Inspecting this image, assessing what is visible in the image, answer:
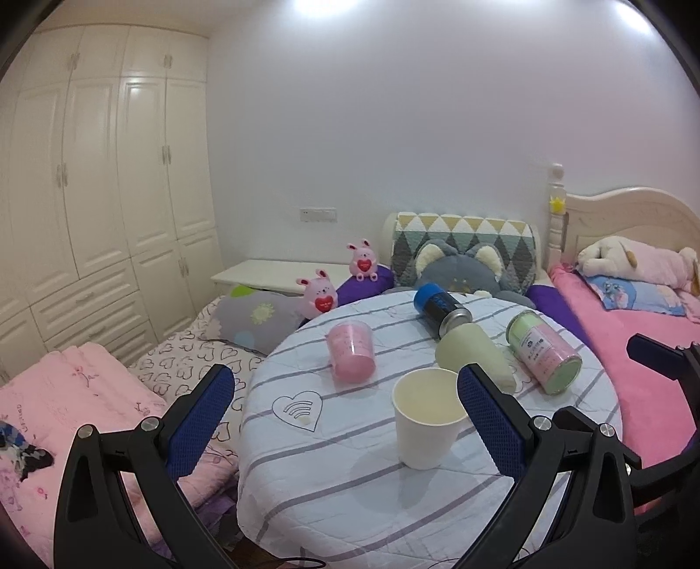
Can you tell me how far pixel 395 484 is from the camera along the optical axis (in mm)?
200

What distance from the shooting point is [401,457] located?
0.738ft

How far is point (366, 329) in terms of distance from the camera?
0.375 meters

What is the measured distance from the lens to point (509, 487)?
6.50 inches

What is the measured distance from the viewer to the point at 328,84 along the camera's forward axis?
3.862ft

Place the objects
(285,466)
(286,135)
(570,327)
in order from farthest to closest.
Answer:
(286,135) > (570,327) > (285,466)

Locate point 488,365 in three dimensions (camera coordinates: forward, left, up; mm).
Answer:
(264, -161, -87)

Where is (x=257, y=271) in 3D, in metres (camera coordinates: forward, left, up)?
(1.601, 0.537, 0.102)

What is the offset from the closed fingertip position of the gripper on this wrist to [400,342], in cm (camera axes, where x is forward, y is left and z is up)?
(29.4, -9.0, -5.2)

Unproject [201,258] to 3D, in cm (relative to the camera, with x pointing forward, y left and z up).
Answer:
(183.5, 107.7, 22.1)

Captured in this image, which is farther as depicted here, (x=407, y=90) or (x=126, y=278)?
(x=126, y=278)

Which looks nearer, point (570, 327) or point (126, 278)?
point (570, 327)

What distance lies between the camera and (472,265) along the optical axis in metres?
0.953

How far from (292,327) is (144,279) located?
3.805 ft

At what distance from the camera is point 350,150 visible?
1.295 metres

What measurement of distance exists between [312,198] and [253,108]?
2.564 ft

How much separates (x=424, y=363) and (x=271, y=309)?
915mm

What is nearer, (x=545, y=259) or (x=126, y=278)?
(x=545, y=259)

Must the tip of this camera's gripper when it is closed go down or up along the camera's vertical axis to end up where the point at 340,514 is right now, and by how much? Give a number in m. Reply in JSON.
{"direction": "down", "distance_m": 0.163}

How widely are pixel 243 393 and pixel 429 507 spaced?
86.2 cm

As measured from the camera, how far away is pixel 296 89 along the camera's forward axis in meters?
1.253

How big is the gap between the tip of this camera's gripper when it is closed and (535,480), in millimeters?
103

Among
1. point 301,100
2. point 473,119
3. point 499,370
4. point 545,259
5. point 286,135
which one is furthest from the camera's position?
point 286,135

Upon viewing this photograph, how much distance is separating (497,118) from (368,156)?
69.0cm

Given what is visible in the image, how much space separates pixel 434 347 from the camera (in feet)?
1.321

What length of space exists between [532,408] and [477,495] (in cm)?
14.3

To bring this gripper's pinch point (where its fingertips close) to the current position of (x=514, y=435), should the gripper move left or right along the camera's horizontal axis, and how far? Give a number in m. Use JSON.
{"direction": "right", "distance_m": 0.051}
